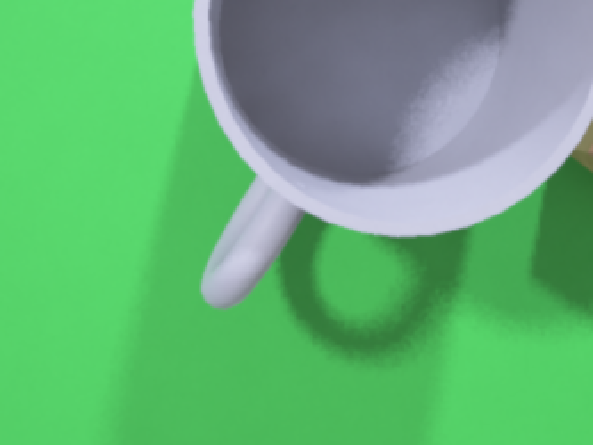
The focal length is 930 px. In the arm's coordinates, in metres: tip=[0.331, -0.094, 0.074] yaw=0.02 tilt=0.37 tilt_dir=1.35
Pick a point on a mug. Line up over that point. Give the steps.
Mug: at (396, 66)
Spot straight below the gripper: (288, 232)
Offset right in the image ≈ 0.036 m
Offset up in the image ≈ 0.036 m
Image right, in the arm's axes = (cos(yaw), sin(yaw)) = (cos(0.02), sin(0.02)) = (1.000, 0.020)
Image up, in the arm's axes = (-sin(yaw), cos(yaw)) = (-0.020, 1.000)
Move = offset right * image right + offset up * image up = 0.036 * (1.000, 0.020) + 0.036 * (-0.020, 1.000) = (0.035, 0.037) m
Target = tip + move = (0.331, -0.094) + (0.035, 0.037) = (0.366, -0.057) m
Distance to move = sqrt(0.035^2 + 0.037^2) = 0.051 m
Lined up before moving (within 0.02 m)? 0.051 >= 0.02, so no
